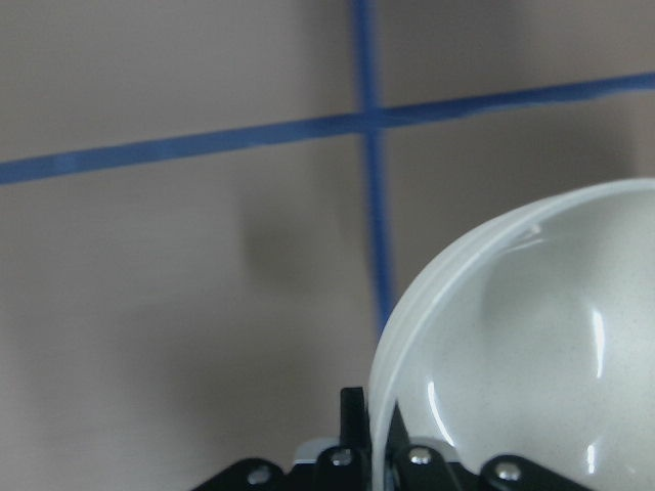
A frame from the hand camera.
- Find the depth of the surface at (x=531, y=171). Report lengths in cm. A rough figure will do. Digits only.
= 25
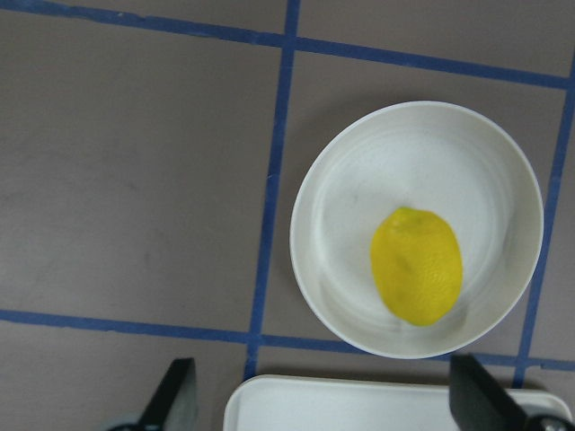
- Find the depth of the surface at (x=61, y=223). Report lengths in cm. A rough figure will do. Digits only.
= 33
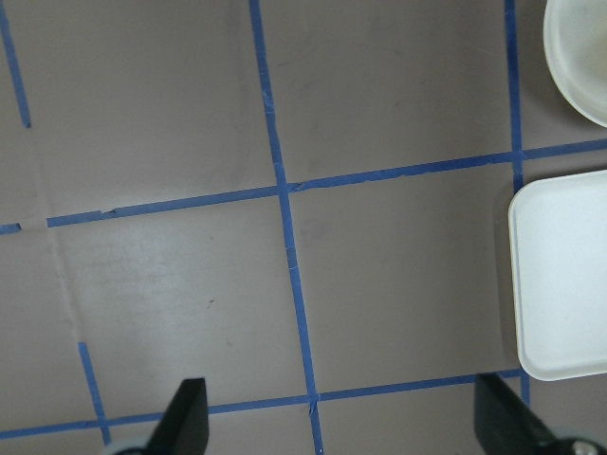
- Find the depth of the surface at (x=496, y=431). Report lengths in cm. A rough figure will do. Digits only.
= 13
